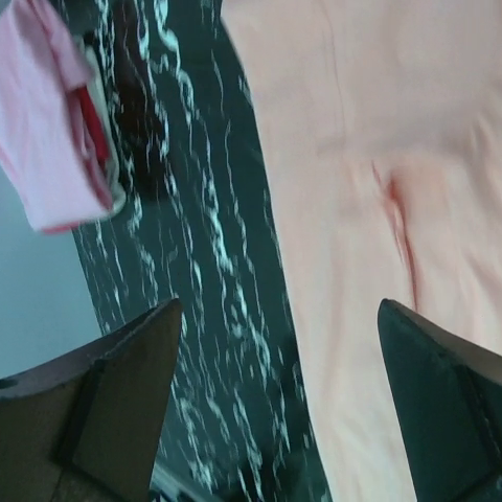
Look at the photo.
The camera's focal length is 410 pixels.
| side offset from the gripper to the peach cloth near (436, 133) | 9.2 cm right |
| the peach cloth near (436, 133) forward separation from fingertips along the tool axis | 12.7 cm |
